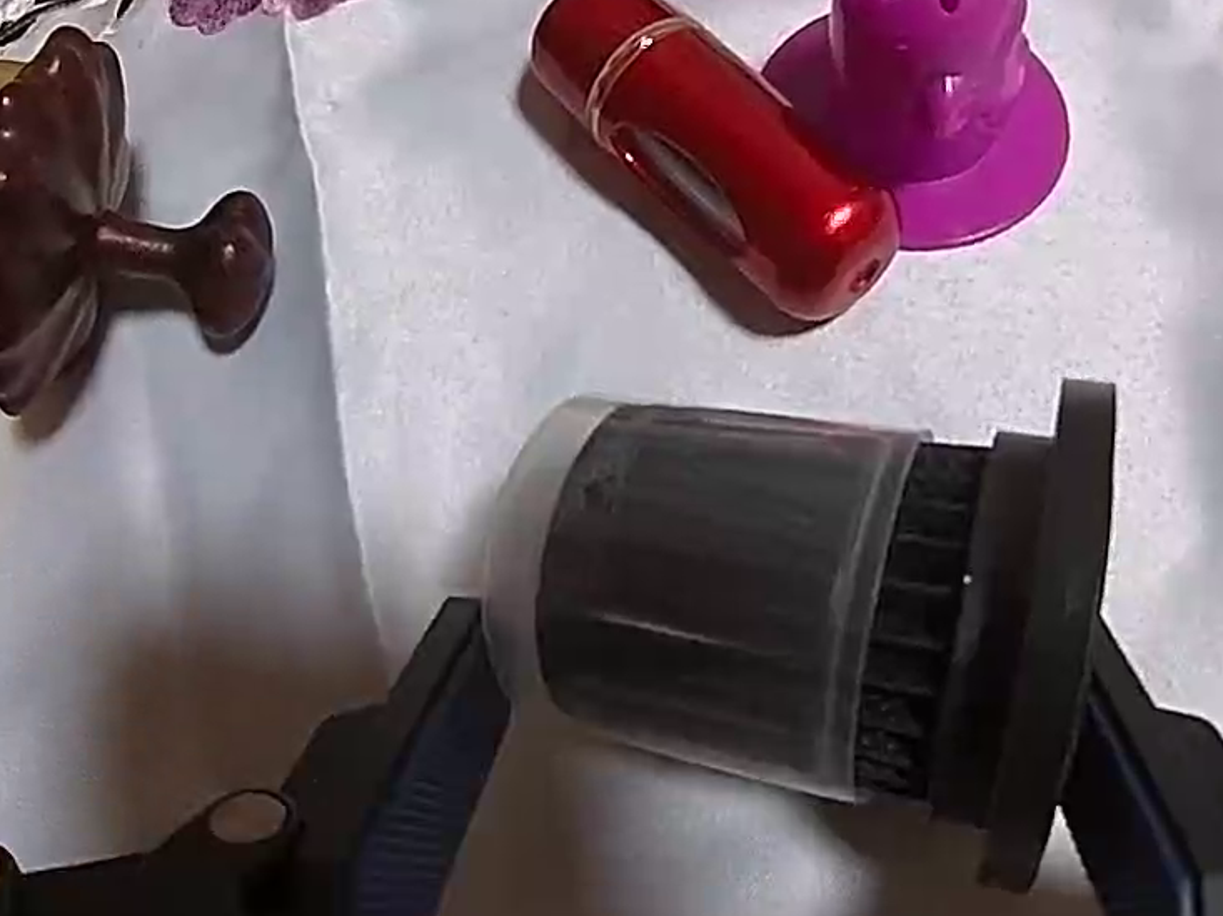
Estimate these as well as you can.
Viewed from the camera, which direction does the red capsule at x=706, y=164 move if it trades places with the purple perforated cone: left or right? Answer: right
If I tell a helper to swap the purple perforated cone with the red capsule at x=706, y=164, in which direction would they carry the red capsule at x=706, y=164 across the image, left or right? Answer: right
